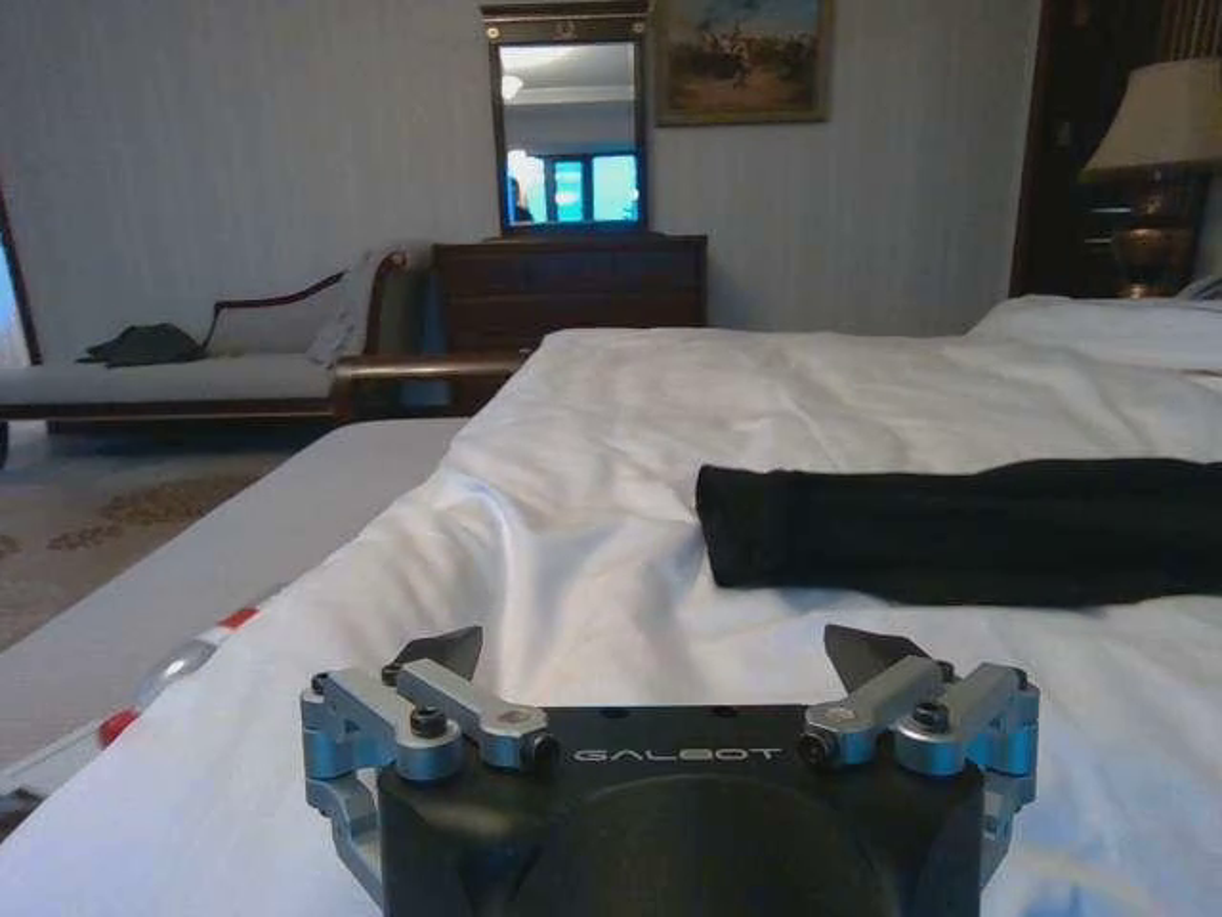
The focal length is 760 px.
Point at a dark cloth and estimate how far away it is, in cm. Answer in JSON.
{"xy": [142, 344], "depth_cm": 336.1}
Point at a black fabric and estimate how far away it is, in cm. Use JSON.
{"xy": [1058, 533], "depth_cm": 47.3}
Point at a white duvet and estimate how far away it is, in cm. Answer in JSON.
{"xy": [554, 533], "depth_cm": 53.4}
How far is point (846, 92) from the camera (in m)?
3.423
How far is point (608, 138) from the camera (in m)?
3.440
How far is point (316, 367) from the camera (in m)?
3.075
